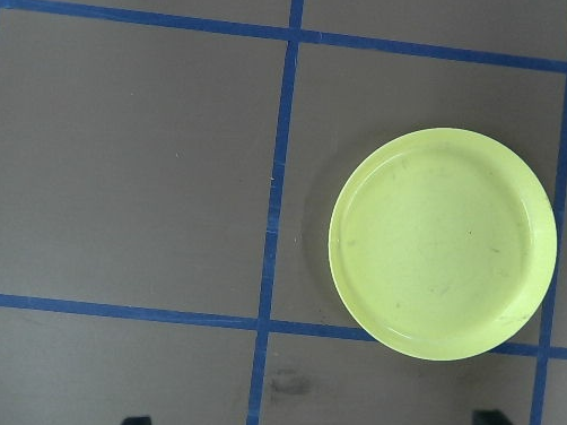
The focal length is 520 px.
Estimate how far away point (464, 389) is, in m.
0.435
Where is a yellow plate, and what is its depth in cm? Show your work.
Location: (444, 243)
Edges: (442, 128), (442, 361)
Span in the image = 361 - 128 = 233 px
Actual span ~ 18.6 cm
Depth = focal length * actual span / span in the image = 520 * 18.6 / 233 = 41.5 cm
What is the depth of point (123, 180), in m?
0.419
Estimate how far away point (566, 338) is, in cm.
43.8
